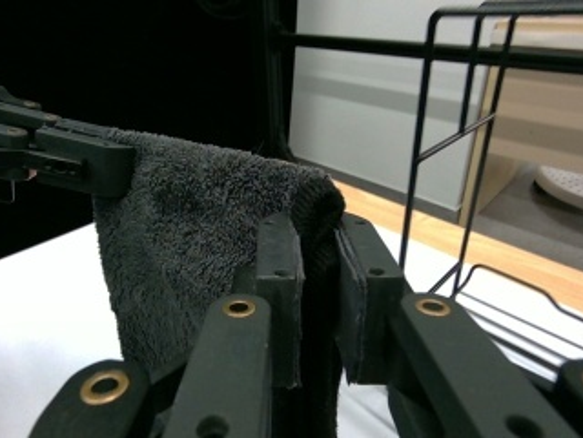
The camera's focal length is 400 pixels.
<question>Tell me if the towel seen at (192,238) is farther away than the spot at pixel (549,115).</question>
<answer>No</answer>
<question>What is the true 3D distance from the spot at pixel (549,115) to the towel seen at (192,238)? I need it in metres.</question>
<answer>1.422 metres</answer>
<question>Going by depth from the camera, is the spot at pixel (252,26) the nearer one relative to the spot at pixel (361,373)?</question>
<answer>No</answer>
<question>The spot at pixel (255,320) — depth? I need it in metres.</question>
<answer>0.066 metres</answer>
